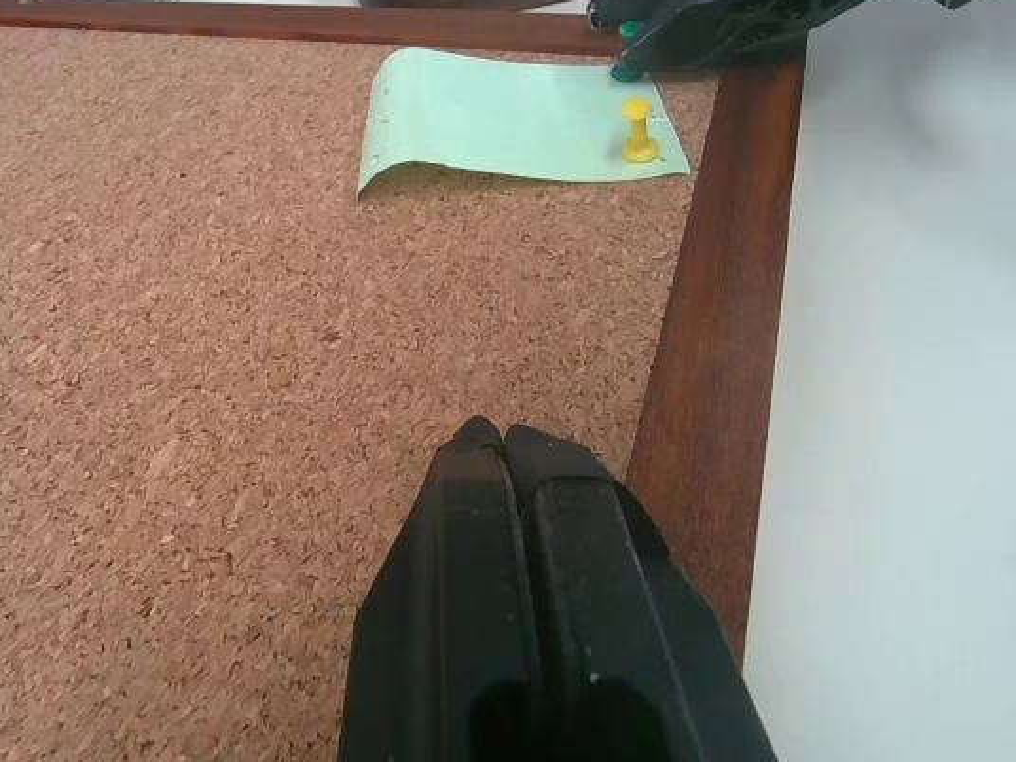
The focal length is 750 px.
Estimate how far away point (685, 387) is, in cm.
11.4
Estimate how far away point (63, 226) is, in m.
0.164
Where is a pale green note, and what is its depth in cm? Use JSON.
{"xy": [546, 122], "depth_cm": 17.0}
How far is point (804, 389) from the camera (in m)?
0.129
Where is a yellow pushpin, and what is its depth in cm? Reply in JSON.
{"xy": [639, 146], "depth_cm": 15.7}
